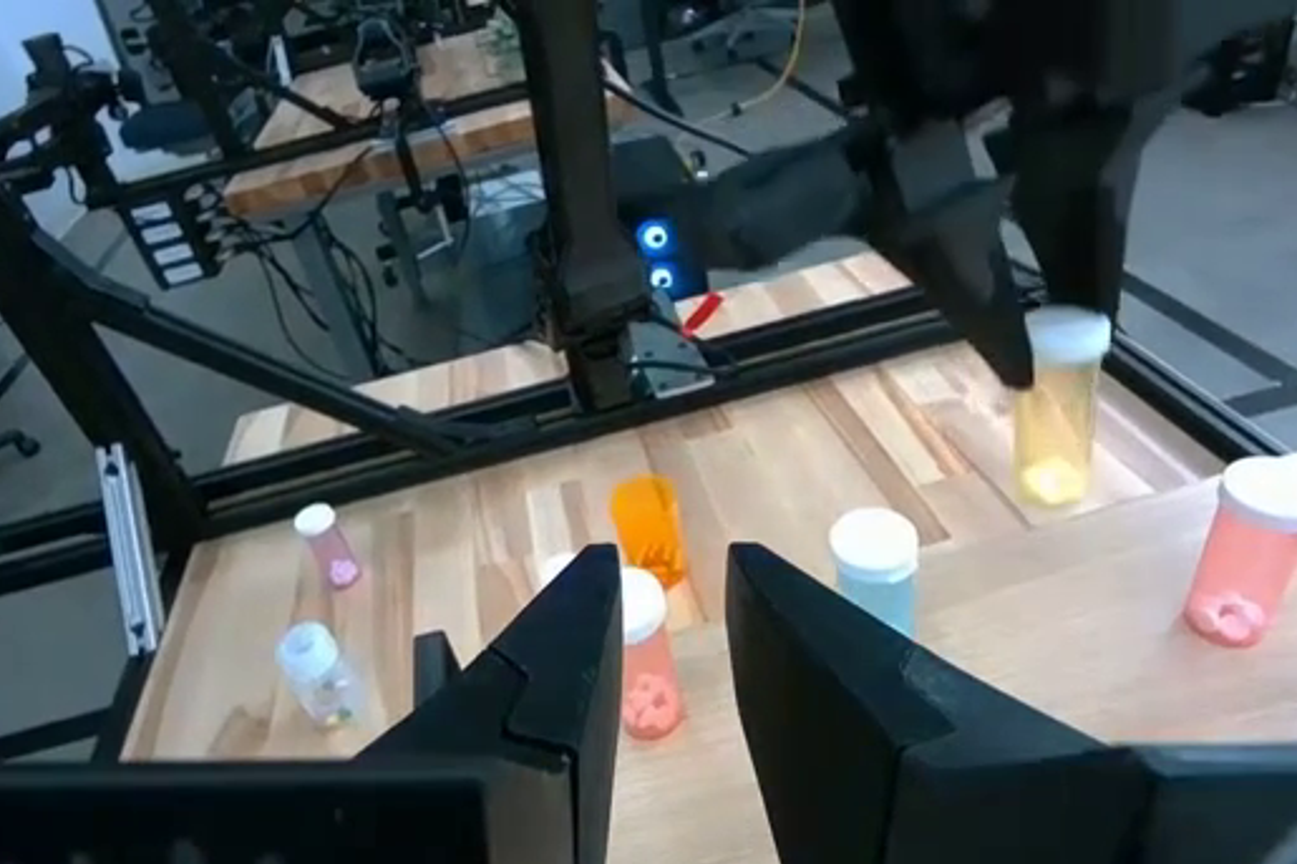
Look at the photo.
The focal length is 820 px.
Input: Sweeping your eyes across the image from right to left, which do you reach first, the pink bottle @ (x=648, y=661) or the yellow medicine bottle @ (x=1051, y=401)?
Output: the yellow medicine bottle
Input: In the camera image, which way does the gripper travel when it goes straight from the yellow medicine bottle @ (x=1051, y=401) over to the pink bottle @ (x=648, y=661): left or right?
Output: left
